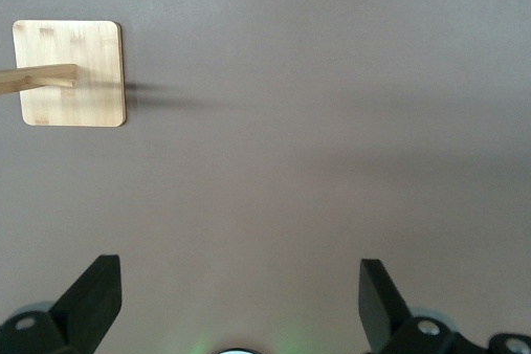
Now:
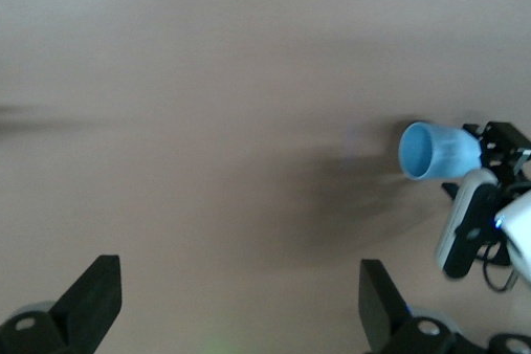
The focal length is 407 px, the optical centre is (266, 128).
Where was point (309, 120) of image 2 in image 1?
[400, 117]
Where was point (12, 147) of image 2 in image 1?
[147, 119]
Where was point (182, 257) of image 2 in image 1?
[274, 232]
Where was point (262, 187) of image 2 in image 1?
[352, 175]
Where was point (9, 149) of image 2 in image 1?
[145, 121]
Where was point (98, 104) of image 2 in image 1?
[220, 88]
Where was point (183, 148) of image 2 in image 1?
[286, 132]
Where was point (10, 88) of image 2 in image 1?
[153, 70]
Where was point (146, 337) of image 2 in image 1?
[234, 304]
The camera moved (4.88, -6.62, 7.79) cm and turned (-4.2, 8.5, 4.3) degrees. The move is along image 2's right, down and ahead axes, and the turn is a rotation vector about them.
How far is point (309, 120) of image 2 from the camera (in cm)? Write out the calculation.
Match in image 1: (400, 117)
Lens distortion: small
Corrected for the turn = (400, 117) rotated by (4.2, -8.5, -4.3) degrees = (334, 80)
Disparity in y = 80 - 120 = -40 px
Pixels from centre = 80 - 128 = -48 px
Depth = (focal length · move down - pixels from centre · move ahead) / disparity = (407 · (-6.62) - (-48) · 7.79) / (-40) = (-2694.34 - (-373.92)) / (-40) = -2320.42 / (-40) = 58.0 cm
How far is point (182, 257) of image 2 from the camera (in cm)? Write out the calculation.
Match in image 1: (274, 232)
Lens distortion: small
Corrected for the turn = (274, 232) rotated by (4.2, -8.5, -4.3) degrees = (220, 203)
Disparity in y = 203 - 257 = -54 px
Pixels from centre = 203 - 128 = 75 px
Depth = (focal length · move down - pixels from centre · move ahead) / disparity = (407 · (-6.62) - 75 · 7.79) / (-54) = (-2694.34 - 584.25) / (-54) = -3278.59 / (-54) = 60.7 cm
